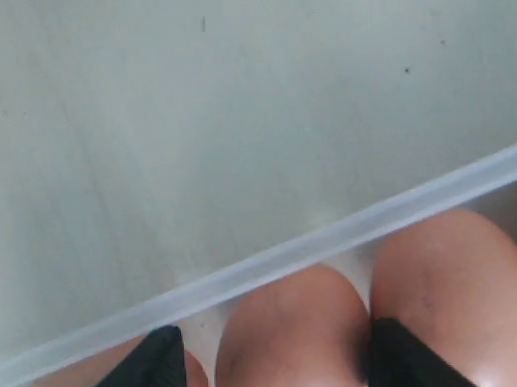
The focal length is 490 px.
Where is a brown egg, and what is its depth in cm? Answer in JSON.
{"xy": [290, 381], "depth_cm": 11.7}
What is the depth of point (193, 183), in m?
0.164
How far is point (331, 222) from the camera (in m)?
0.162
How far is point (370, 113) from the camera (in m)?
0.159
